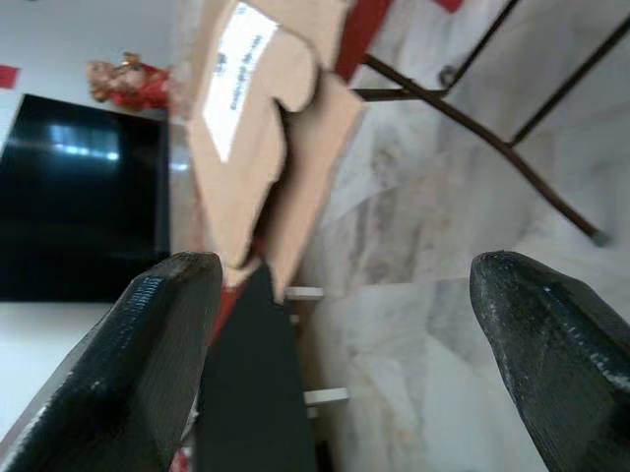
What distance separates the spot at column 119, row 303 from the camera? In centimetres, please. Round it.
Maybe 7cm.
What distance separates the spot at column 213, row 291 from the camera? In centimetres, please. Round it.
Maybe 10cm.
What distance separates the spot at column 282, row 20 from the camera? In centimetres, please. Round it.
Maybe 20cm.
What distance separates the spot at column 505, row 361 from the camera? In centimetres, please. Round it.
Maybe 8cm.
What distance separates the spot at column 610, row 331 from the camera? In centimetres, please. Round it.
Maybe 6cm.
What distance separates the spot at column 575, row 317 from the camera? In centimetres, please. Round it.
Maybe 6cm.
